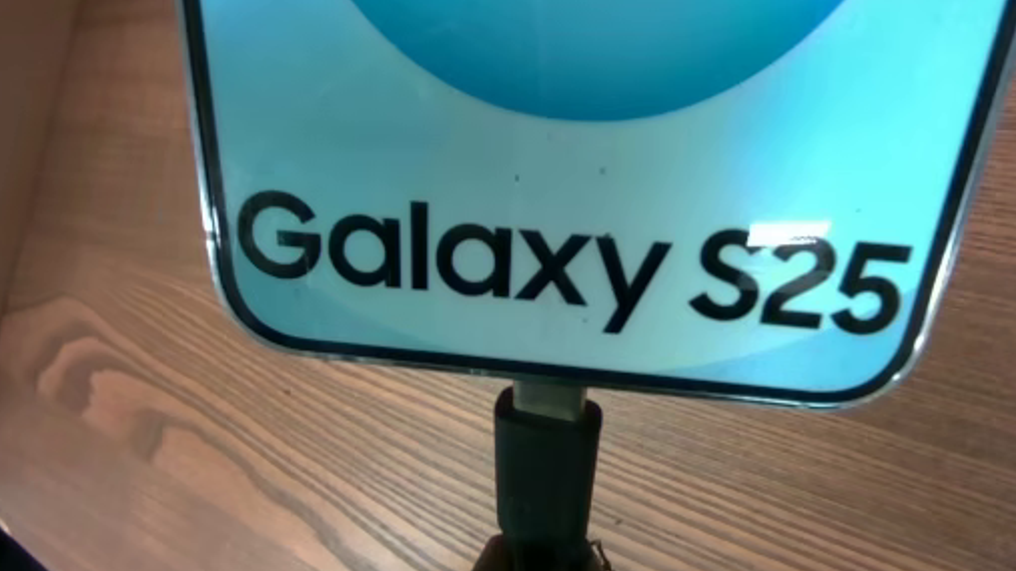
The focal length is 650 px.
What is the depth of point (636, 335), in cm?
6.1
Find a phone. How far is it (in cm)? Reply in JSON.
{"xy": [602, 177], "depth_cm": 5.5}
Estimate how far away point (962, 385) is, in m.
0.263
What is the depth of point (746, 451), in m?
0.301
